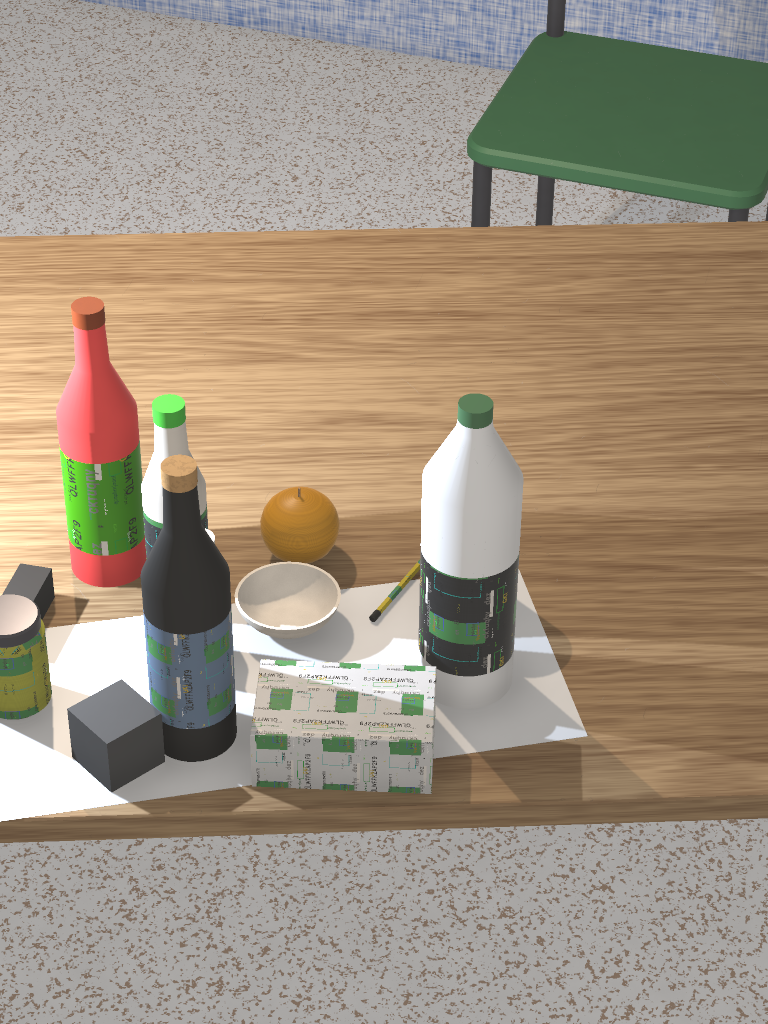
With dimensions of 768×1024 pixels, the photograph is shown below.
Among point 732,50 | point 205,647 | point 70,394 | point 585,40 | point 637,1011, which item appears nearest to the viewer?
point 205,647

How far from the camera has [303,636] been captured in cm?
212.0

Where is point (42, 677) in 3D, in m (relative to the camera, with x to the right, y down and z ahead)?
(-0.308, 0.149, 2.025)

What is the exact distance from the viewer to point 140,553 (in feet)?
7.186

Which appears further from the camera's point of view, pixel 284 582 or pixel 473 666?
pixel 284 582

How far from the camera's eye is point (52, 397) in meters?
2.445

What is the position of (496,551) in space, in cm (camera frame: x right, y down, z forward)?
(9.8, 3.4, 195.0)

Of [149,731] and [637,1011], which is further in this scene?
[637,1011]

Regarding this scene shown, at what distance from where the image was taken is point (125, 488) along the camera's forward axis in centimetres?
212.8

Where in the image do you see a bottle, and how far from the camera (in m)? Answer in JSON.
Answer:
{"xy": [470, 560], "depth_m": 1.949}

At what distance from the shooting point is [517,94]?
337.3 cm

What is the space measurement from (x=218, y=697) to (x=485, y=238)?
93.9 centimetres

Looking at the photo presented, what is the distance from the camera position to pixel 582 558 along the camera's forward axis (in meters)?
2.232

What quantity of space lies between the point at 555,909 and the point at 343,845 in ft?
0.907

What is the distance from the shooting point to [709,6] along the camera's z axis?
13.841 feet

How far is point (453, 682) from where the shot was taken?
6.691 ft

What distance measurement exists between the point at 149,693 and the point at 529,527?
0.442 meters

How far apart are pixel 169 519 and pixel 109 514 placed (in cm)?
28.6
